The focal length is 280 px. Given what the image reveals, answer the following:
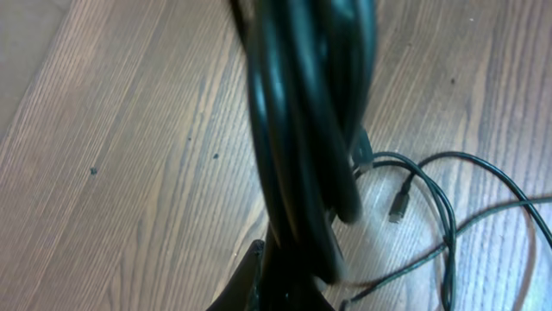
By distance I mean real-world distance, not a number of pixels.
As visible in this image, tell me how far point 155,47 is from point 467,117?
0.369 metres

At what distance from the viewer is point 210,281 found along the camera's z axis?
29.3 cm

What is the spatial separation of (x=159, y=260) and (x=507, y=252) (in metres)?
0.341

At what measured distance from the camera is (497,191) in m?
0.255

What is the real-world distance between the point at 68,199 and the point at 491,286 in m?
0.465

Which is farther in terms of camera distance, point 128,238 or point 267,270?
point 128,238

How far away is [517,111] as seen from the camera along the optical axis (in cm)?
26.3

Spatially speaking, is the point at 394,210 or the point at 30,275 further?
the point at 30,275

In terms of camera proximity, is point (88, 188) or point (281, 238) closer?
point (281, 238)

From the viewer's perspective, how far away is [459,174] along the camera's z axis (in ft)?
0.865

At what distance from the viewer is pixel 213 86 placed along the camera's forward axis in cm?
33.4

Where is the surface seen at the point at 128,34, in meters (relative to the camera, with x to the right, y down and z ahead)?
(-0.200, -0.164, 0.375)

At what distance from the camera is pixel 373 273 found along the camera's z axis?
0.264 metres

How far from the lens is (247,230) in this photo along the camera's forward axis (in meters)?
0.295

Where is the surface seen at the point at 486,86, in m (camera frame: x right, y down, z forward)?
(0.206, -0.068, 0.272)

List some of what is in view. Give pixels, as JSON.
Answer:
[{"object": "held cables", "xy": [301, 130]}]

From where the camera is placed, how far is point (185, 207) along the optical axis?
0.314 metres

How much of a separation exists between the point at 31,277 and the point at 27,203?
0.305ft
